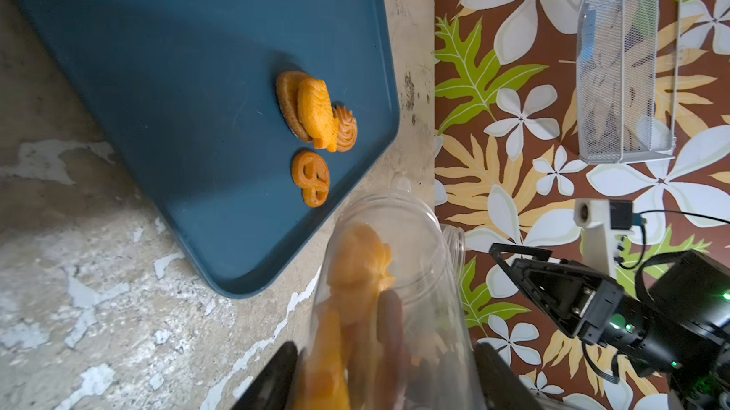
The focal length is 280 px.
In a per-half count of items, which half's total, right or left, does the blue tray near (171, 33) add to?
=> left
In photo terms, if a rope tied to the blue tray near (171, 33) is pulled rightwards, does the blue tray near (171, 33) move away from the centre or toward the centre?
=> toward the centre
